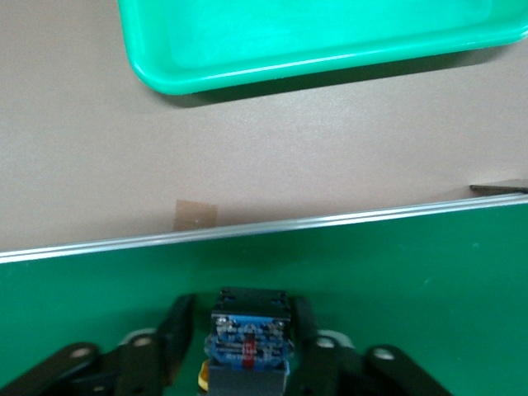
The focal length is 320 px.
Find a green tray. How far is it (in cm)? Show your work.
Position in the image: (314, 32)
Edges: (125, 47), (487, 47)
Size in the image = 487 - 125 = 362 px
True size ≈ 21.6 cm
Distance from the camera = focal length * true size / size in the image = 320 * 21.6 / 362 = 19.1 cm
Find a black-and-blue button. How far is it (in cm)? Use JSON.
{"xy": [247, 334], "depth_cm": 13.2}
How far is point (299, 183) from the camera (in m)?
0.220
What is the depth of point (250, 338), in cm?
13.2
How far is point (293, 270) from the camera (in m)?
0.154
